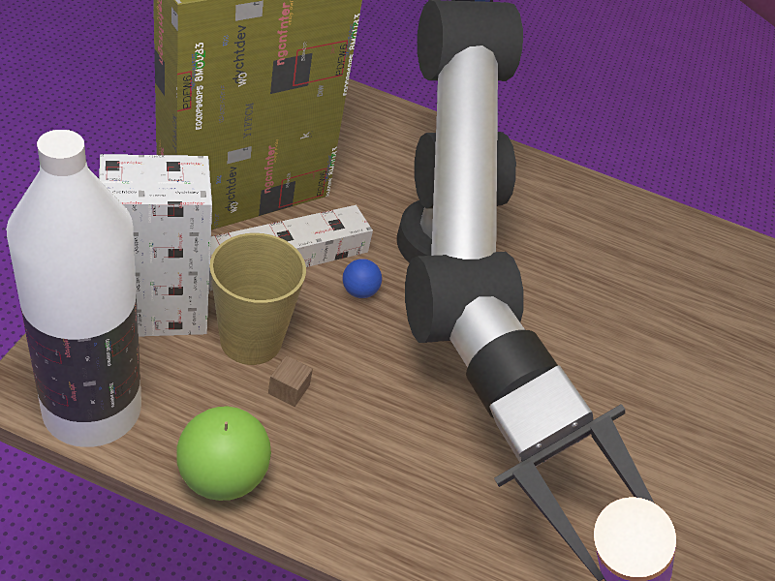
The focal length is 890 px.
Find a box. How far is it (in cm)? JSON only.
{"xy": [167, 236], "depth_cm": 79.0}
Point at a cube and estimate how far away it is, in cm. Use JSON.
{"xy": [290, 381], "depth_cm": 84.6}
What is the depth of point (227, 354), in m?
0.889
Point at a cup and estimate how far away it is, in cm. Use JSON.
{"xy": [255, 279], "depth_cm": 89.0}
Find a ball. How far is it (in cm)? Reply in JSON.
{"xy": [361, 278], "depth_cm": 94.2}
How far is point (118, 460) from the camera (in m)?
0.793
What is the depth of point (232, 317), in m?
0.825
